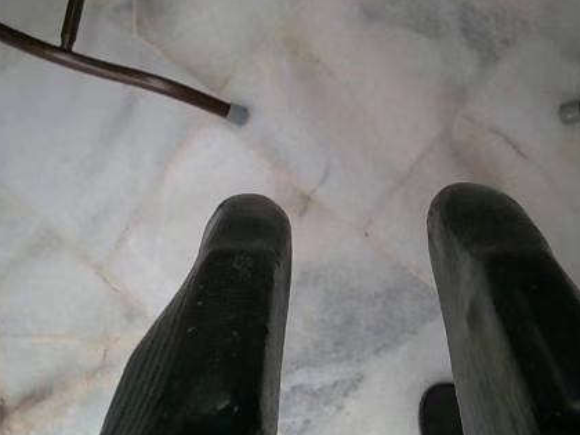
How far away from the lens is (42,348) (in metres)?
0.773

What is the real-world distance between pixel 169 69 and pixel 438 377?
1.839 ft

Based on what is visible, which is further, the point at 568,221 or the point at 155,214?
the point at 155,214

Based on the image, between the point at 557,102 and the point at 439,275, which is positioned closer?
the point at 439,275

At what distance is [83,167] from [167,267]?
0.201 meters

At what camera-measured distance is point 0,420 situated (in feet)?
2.521

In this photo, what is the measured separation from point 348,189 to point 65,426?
477 mm

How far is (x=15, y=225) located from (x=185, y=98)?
0.324 m

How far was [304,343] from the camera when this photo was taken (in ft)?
2.289

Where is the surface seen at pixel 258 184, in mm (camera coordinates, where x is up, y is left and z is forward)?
(45, 41, 747)

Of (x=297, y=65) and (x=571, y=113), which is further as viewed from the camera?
(x=297, y=65)

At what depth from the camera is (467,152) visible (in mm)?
698

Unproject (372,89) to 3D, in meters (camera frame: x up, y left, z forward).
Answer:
(0.174, -0.111, 0.742)

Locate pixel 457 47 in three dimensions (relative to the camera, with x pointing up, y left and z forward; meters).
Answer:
(0.230, -0.227, 0.731)

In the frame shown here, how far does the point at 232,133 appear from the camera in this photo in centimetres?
77.1

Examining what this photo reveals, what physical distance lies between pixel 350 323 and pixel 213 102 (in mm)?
333

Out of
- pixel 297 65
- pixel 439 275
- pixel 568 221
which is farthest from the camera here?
pixel 297 65

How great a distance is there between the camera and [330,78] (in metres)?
0.758

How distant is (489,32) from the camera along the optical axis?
0.727 metres

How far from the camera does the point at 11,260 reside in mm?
811

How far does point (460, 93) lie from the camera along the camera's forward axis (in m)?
0.716

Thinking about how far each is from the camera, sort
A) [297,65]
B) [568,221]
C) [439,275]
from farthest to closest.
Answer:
[297,65], [568,221], [439,275]

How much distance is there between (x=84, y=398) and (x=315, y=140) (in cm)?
45.1
